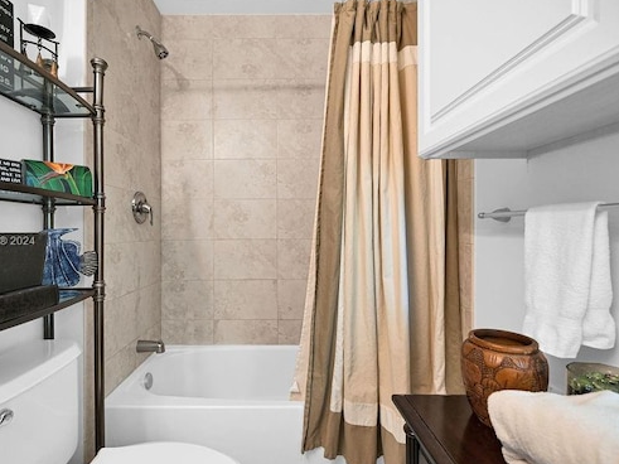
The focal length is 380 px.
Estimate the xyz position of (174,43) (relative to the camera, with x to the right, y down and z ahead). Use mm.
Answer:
(-803, -1110, 2201)

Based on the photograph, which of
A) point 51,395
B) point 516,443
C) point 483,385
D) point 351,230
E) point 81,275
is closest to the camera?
point 516,443

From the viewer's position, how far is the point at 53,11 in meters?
1.31

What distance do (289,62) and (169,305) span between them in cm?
162

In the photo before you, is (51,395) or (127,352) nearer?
(51,395)

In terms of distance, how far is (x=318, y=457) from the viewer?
1.54m

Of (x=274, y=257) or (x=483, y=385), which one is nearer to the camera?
(x=483, y=385)

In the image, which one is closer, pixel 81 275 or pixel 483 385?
pixel 483 385

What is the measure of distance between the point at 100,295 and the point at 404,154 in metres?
1.25

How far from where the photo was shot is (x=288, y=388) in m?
2.18

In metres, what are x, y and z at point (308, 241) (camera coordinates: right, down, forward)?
(-0.02, 0.06, 2.30)

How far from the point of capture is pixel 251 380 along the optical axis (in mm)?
2178

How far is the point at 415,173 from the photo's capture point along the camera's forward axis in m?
1.54

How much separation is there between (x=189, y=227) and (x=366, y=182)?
3.95 ft

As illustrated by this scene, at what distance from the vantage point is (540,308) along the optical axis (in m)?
0.87

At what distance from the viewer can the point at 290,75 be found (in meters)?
2.27

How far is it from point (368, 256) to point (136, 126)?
1273 millimetres

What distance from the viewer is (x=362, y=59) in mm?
1512

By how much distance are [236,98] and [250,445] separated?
1.82m

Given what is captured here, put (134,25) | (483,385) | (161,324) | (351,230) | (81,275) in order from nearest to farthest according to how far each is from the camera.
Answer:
(483,385), (81,275), (351,230), (134,25), (161,324)

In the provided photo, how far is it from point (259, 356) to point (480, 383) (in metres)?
1.66

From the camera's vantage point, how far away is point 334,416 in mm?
1492

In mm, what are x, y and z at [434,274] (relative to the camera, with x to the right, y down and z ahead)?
(478, 166, 1525)
